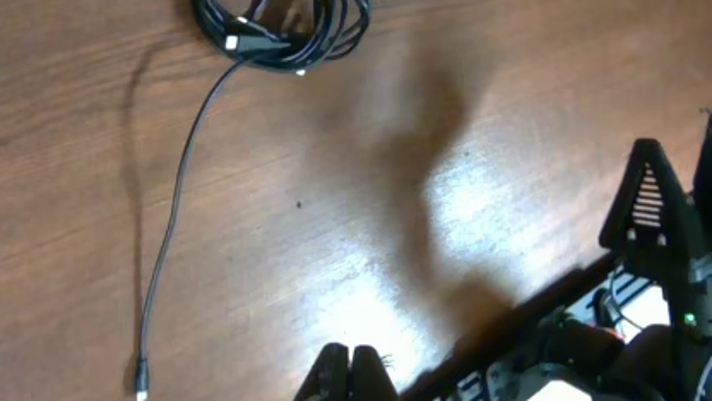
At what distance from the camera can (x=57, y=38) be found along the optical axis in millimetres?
314

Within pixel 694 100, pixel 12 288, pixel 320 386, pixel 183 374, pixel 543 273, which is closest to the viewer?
pixel 320 386

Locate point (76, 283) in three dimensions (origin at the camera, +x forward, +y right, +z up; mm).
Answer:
(344, -172, -51)

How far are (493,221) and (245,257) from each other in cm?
25.0

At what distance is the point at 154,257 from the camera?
0.37 m

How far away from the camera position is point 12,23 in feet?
0.99

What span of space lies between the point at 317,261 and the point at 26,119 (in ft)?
0.72

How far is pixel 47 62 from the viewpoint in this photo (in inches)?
12.36

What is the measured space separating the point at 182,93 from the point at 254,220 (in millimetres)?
102

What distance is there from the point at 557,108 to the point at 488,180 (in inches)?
4.45

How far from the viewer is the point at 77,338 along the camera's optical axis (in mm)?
350

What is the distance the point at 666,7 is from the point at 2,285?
70.0 cm

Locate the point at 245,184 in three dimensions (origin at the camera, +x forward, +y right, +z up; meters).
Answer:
(0.391, -0.077, 0.012)

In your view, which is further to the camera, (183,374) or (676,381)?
(676,381)

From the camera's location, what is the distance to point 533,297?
58.4 cm

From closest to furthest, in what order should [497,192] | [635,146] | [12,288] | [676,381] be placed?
[12,288] → [635,146] → [676,381] → [497,192]

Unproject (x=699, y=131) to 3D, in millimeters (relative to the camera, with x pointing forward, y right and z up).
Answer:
(715, 449, 91)

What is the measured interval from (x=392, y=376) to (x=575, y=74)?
35.0 centimetres

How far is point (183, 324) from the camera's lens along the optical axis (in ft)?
1.27

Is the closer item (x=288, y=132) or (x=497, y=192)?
(x=288, y=132)

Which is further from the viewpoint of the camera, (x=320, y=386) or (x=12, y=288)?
(x=12, y=288)

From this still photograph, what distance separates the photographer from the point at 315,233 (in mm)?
430

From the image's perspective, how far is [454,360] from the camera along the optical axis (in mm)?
538
